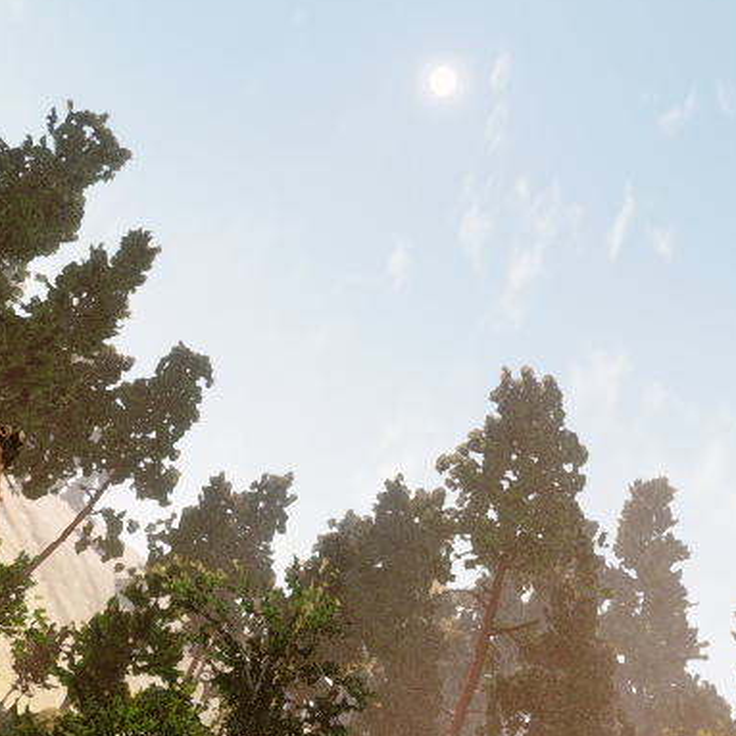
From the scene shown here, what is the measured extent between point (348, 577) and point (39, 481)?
3700cm

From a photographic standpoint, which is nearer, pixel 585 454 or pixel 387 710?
pixel 387 710

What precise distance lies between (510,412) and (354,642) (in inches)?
1204

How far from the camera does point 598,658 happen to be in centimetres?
6592

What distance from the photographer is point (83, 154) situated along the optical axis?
198ft

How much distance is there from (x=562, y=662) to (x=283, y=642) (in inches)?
1564

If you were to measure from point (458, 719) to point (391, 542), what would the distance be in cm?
1842

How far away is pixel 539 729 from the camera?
55451 millimetres

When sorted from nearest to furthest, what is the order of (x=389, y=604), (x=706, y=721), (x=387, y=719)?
1. (x=387, y=719)
2. (x=389, y=604)
3. (x=706, y=721)

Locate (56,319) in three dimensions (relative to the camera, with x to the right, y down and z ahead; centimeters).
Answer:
(-2299, -393, 4835)

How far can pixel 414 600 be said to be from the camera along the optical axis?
67276 mm

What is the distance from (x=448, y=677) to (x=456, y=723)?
2507 cm

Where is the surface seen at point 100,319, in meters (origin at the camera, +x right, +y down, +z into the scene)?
(-21.17, -4.21, 51.65)

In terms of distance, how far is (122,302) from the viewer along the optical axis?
180 feet

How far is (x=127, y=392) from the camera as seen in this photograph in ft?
193

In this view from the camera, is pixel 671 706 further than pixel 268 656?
Yes

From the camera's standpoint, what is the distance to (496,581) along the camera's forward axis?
64.3 metres

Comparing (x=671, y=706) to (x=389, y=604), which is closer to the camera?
(x=389, y=604)

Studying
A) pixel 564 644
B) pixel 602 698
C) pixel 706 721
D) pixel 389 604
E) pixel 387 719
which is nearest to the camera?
pixel 602 698

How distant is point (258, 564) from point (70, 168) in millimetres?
45256

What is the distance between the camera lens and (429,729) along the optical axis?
6428 cm

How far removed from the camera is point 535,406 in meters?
70.9

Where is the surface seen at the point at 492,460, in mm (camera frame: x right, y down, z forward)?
(14356, 9977, 69042)
